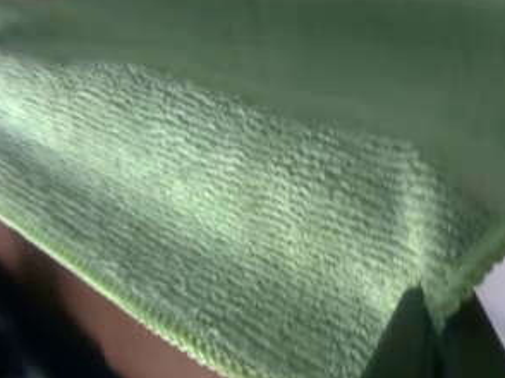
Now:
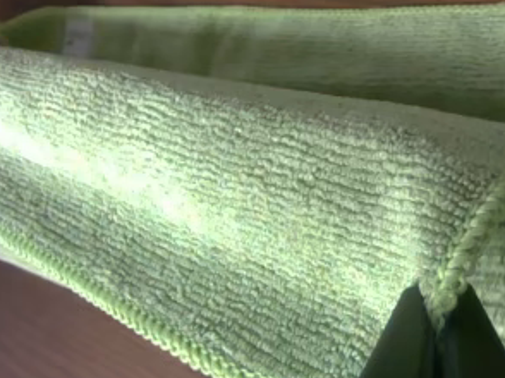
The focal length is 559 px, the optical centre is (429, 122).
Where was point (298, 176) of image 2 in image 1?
moved
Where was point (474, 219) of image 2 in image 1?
moved
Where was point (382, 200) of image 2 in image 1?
moved
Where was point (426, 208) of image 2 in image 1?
moved
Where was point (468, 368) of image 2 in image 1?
on the gripper
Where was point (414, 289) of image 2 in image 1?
on the gripper
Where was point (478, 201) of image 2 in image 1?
moved
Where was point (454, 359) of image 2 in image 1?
on the gripper
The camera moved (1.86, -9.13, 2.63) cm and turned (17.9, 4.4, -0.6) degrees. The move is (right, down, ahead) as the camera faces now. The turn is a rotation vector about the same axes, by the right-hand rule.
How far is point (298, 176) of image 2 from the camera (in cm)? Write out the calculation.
Match in image 1: it moved, so can't triangulate
Estimated depth ≈ 12.3 cm
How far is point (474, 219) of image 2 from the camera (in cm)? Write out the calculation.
Match in image 1: it moved, so can't triangulate
Estimated depth ≈ 9.5 cm
